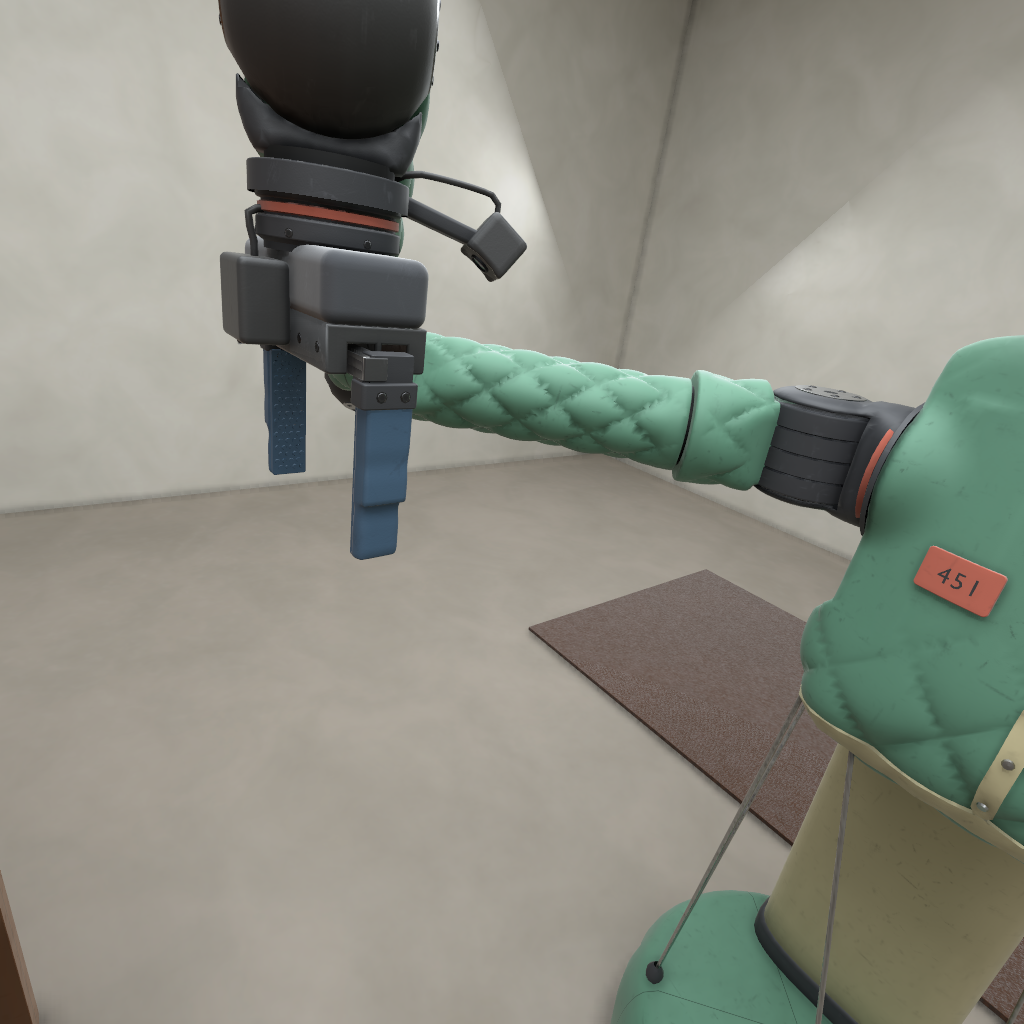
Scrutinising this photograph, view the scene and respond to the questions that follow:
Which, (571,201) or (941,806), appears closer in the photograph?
(941,806)

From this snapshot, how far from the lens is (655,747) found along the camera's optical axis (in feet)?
5.792

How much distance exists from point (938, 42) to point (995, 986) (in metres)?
3.638

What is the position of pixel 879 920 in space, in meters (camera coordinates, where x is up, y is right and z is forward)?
(-0.596, 0.536, 0.865)

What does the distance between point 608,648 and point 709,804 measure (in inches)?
26.51

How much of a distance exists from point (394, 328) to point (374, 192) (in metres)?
0.056

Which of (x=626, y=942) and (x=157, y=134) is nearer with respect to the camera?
(x=626, y=942)

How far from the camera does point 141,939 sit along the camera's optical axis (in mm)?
1110

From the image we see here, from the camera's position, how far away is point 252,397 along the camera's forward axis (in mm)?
2952

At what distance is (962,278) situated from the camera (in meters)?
2.793

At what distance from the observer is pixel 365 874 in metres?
1.285

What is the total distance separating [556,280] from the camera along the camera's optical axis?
3.826m

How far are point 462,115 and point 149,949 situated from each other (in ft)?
11.440

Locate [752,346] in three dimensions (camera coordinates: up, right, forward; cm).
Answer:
(101.6, 147.6, 364.0)

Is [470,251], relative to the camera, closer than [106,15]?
Yes

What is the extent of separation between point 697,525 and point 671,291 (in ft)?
5.447

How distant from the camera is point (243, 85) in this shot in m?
0.243

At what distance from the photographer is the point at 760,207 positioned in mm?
3490

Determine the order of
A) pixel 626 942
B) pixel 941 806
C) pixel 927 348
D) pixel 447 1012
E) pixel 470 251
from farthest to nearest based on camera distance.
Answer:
pixel 927 348, pixel 626 942, pixel 447 1012, pixel 941 806, pixel 470 251

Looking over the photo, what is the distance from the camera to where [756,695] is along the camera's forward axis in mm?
2040

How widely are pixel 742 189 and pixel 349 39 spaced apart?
4.046 meters

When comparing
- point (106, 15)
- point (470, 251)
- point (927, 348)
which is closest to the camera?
point (470, 251)

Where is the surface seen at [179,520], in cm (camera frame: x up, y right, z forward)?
(-3.8, -150.1, 267.7)
